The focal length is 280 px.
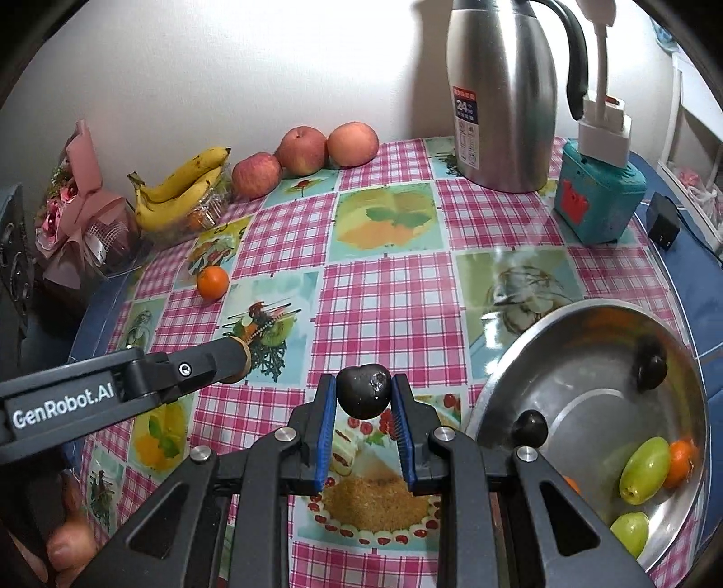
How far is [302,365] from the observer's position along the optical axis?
224mm

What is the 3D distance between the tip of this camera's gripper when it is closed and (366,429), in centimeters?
7.3

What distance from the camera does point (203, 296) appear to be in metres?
0.281

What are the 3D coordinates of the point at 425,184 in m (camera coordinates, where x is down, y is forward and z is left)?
(-0.152, 0.304, -0.079)

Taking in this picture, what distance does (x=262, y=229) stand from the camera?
0.334m

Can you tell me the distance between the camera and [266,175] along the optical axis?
1.187ft

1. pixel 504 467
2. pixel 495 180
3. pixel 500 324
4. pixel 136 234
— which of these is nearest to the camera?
pixel 504 467

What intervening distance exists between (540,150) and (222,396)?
1.360ft

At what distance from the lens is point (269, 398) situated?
0.708 feet

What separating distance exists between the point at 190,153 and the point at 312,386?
0.492 m

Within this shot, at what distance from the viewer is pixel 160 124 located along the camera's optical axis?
0.329 meters

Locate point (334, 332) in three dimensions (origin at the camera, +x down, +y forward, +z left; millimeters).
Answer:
(18, 231, 21)

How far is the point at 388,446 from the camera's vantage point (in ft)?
0.572

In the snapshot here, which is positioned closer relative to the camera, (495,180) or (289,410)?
(289,410)

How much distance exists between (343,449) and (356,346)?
0.081 meters

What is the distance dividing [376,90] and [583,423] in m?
0.462

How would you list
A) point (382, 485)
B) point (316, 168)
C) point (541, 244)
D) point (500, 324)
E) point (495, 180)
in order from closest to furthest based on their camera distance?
point (382, 485), point (500, 324), point (541, 244), point (495, 180), point (316, 168)

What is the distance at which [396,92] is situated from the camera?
0.313 meters

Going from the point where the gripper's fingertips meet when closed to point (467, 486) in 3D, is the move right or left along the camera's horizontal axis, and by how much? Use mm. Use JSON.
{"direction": "right", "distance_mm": 25}

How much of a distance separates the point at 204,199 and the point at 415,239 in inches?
12.34

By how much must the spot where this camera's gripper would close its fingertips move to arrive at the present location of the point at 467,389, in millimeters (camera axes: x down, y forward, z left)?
(19, 51, -74)

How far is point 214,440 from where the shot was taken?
0.676 feet

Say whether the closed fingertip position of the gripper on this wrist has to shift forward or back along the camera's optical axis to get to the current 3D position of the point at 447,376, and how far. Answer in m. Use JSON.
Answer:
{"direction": "forward", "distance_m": 0.060}

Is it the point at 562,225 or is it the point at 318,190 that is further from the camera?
the point at 318,190

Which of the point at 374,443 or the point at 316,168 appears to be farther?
the point at 316,168

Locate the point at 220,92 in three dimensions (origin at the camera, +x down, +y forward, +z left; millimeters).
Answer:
(-356, 303, 228)
